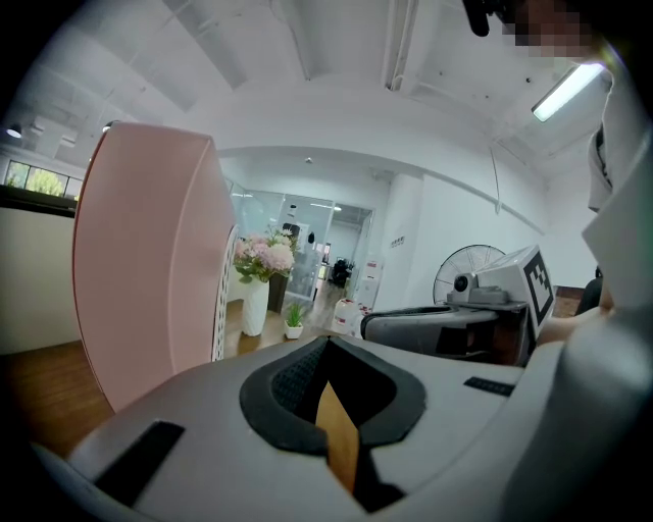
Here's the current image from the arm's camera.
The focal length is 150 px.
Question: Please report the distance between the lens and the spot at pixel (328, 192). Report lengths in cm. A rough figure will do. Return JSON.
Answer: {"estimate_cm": 331}

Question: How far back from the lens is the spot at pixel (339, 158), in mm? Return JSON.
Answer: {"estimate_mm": 1527}

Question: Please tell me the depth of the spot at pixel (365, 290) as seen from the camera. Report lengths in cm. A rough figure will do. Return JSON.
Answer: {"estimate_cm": 250}

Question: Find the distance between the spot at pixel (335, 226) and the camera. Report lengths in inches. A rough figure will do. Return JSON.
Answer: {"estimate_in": 159}

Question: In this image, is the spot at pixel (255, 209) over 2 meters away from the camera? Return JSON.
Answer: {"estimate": true}

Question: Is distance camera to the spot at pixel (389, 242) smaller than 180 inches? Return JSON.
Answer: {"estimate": true}

